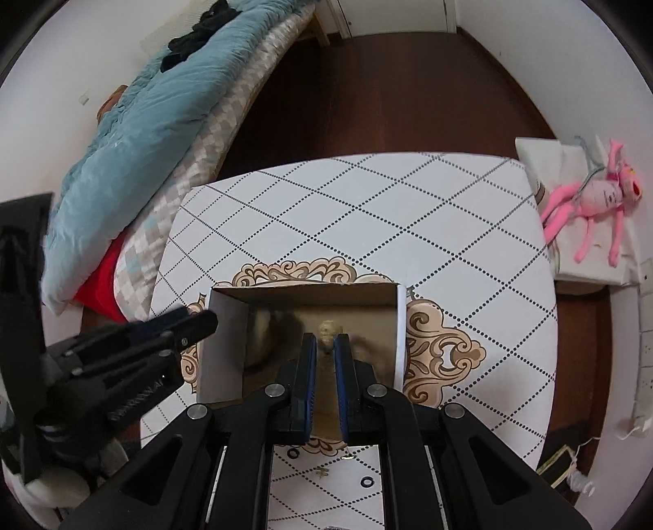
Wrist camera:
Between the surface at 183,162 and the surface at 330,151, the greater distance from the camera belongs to the surface at 330,151.
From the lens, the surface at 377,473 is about 19 cm away.
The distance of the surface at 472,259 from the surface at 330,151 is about 85 cm.
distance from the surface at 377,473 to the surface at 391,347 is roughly 14 cm
